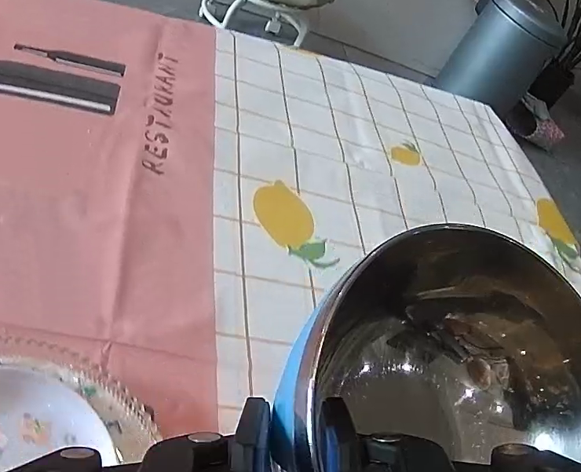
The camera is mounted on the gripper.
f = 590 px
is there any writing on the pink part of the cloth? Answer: yes, there is
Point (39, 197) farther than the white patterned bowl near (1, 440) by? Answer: about 12 cm
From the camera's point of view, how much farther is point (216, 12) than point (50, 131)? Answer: about 93 cm
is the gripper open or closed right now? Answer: it looks closed around the edge of the shiny metal piece.
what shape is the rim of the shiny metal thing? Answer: round and curved
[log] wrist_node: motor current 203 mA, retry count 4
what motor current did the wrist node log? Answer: the wrist node logged a motor current of 203 mA.
